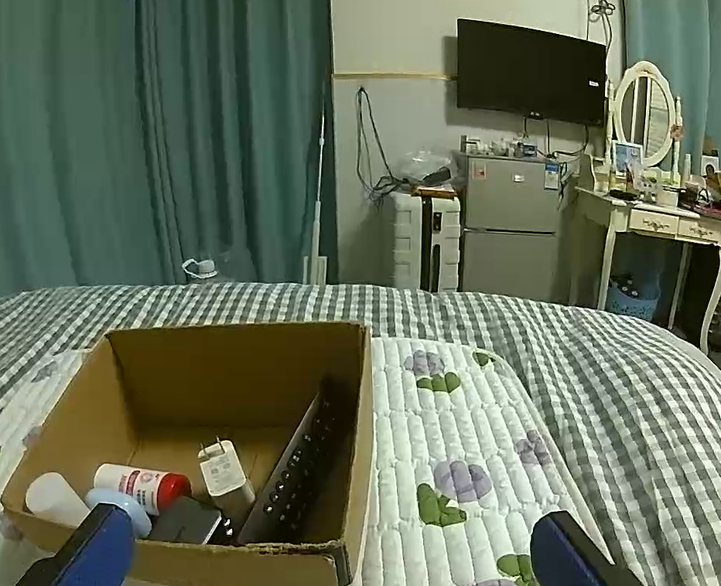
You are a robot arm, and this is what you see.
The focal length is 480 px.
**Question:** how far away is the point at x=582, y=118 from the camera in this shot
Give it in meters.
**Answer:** 1.970 meters.

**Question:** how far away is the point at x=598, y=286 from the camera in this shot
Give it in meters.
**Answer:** 1.892 meters.

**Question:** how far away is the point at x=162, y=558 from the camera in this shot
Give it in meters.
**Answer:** 0.199 meters.

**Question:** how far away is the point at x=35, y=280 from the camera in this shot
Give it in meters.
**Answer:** 1.262 meters.

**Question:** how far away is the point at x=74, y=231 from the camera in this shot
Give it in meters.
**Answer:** 1.493 meters.

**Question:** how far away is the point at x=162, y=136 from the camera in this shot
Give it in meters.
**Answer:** 2.089 meters.

